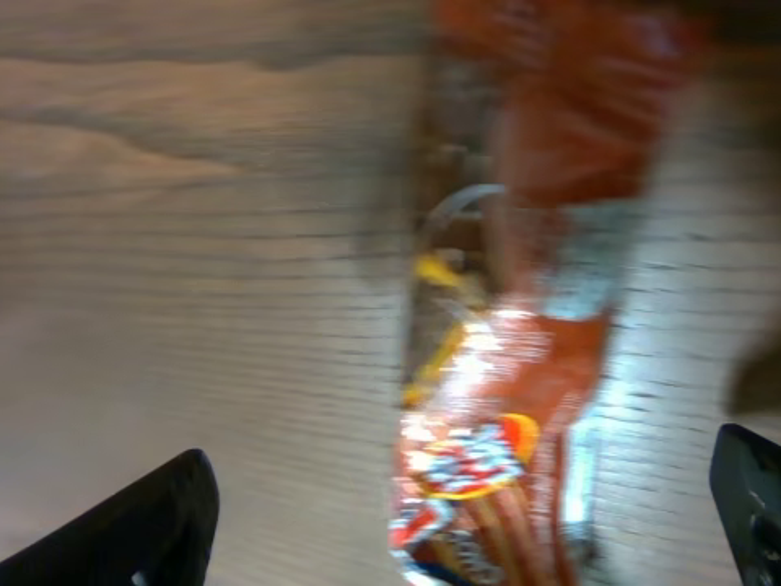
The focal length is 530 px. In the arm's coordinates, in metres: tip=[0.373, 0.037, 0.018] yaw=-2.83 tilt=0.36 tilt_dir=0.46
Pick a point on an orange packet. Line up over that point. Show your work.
Orange packet: pixel (558, 74)
Where the gripper would land: (456, 464)
Gap right in the picture ~ 0.009 m
Gap up in the picture ~ 0.067 m
Picture right, in the arm's axes = (cos(yaw), sin(yaw)) = (cos(-2.83), sin(-2.83)) = (-0.952, -0.307)
Picture up, in the arm's axes = (-sin(yaw), cos(yaw)) = (0.307, -0.952)
Move = gap right * picture right + gap up * picture up = 0.009 * (-0.952, -0.307) + 0.067 * (0.307, -0.952) = (0.012, -0.067) m
New position = tip + move = (0.373, 0.037) + (0.012, -0.067) = (0.385, -0.030) m
Distance to move = sqrt(0.012**2 + (-0.067)**2) = 0.068 m
Lined up before moving (within 0.02 m)? 0.068 >= 0.02, so no
